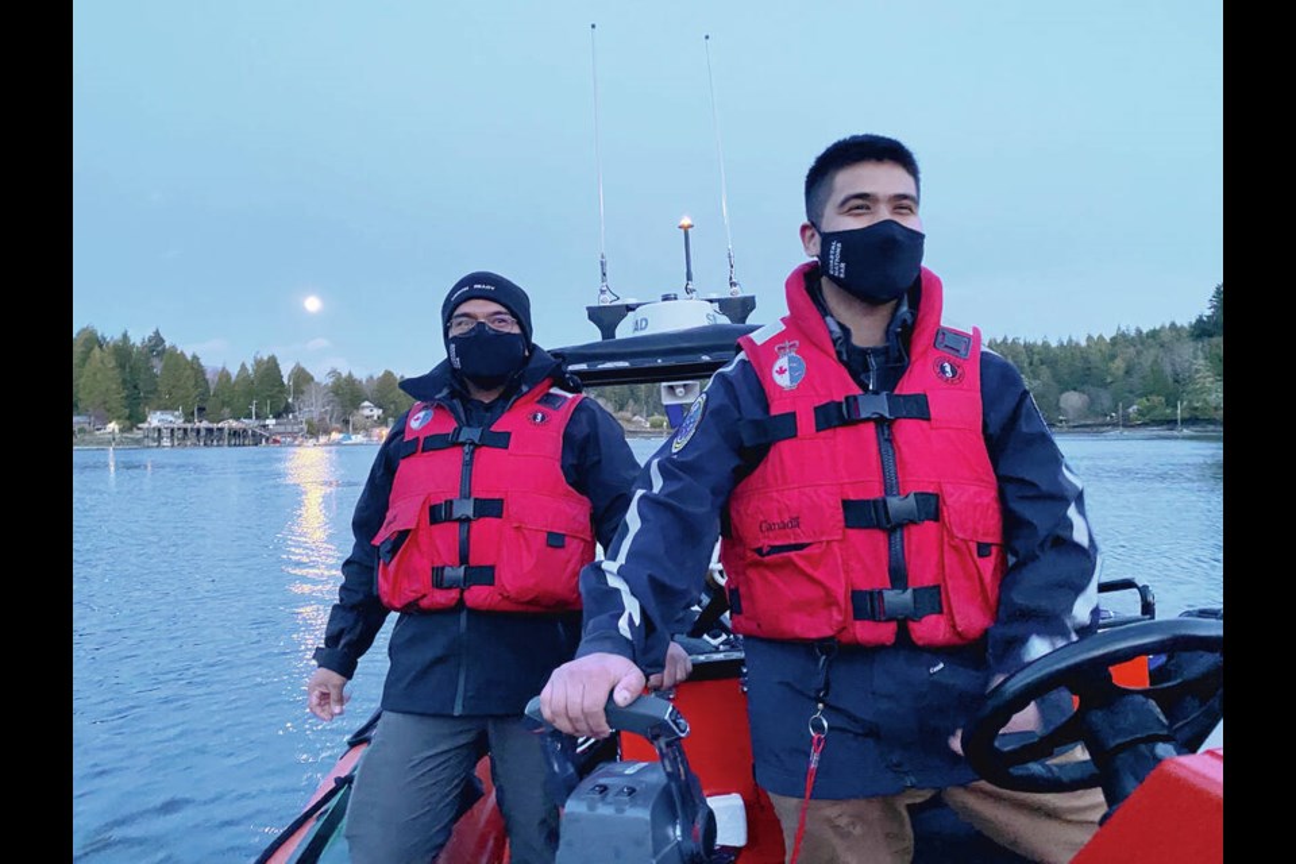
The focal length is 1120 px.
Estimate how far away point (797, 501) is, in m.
1.631
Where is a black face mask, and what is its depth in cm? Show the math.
Pixel: (872, 259)
Edges: (820, 259), (921, 259)
Size in pixels = 921 - 820 = 101 px
Physical size ≈ 15.2 cm
Distance = focal length * physical size / size in pixels = 1120 * 15.2 / 101 = 168.6 cm
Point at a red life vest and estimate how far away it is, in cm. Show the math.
Pixel: (867, 492)
Edges: (813, 262), (864, 643)
Size in pixels = sqrt((864 - 813)^2 + (643 - 262)^2) = 384 px
Physical size ≈ 55.7 cm
Distance = focal length * physical size / size in pixels = 1120 * 55.7 / 384 = 162.5 cm
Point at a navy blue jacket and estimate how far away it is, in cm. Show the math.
Pixel: (861, 681)
Edges: (582, 583), (1096, 587)
Size in pixels = sqrt((1096 - 582)^2 + (587 - 583)^2) = 514 px
Physical size ≈ 73.3 cm
Distance = focal length * physical size / size in pixels = 1120 * 73.3 / 514 = 159.7 cm
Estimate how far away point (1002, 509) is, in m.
1.644
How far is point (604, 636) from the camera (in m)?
1.494
